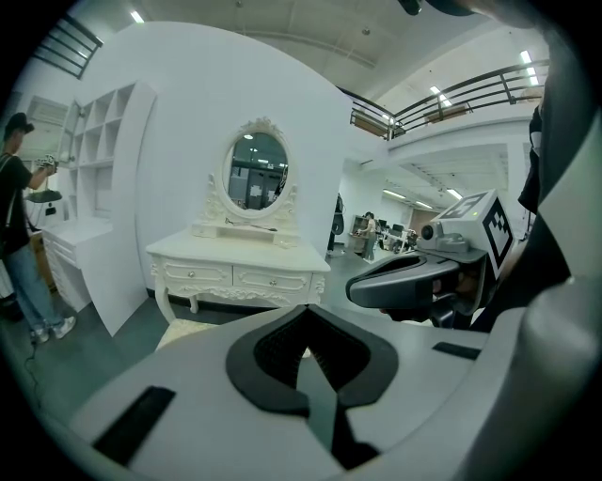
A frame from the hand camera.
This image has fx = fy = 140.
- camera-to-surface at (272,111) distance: 77.3 cm
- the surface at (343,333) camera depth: 6.8 cm
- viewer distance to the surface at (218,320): 101.4 cm
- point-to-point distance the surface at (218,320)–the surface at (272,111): 167.6 cm
